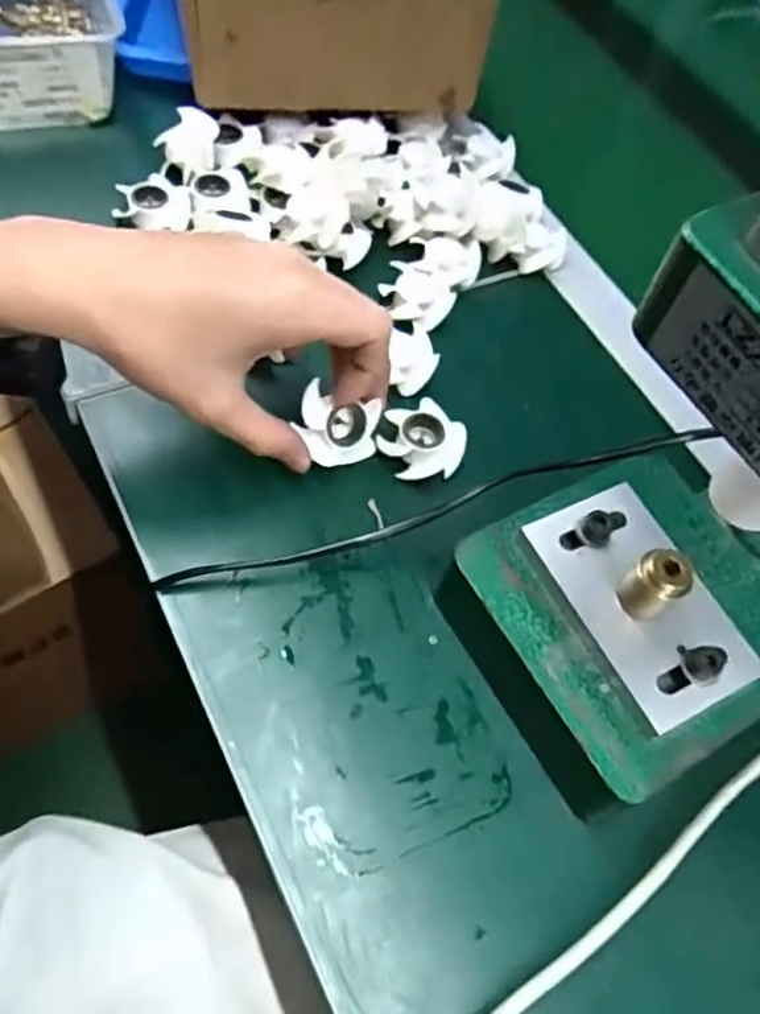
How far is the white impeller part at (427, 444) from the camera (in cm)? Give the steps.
Edges: (376, 439), (467, 439)
Actual size ≈ 4.8 cm
Size in the image = 467 - 376 = 91 px
Focal length ≈ 770 px
Depth = focal length × actual size / size in the image = 770 × 4.8 / 91 = 40.6 cm
